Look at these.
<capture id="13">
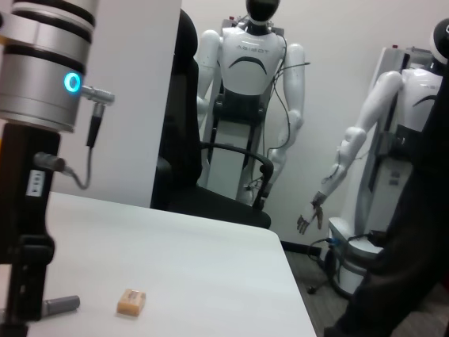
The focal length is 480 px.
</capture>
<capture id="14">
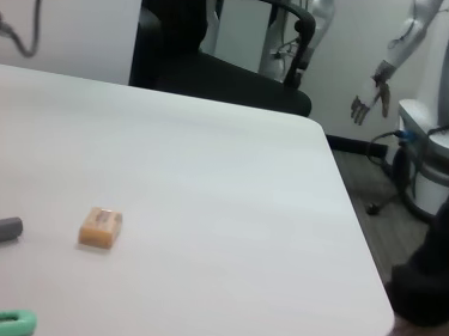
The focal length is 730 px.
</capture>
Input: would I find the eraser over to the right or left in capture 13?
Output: left
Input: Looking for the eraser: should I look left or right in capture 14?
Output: left
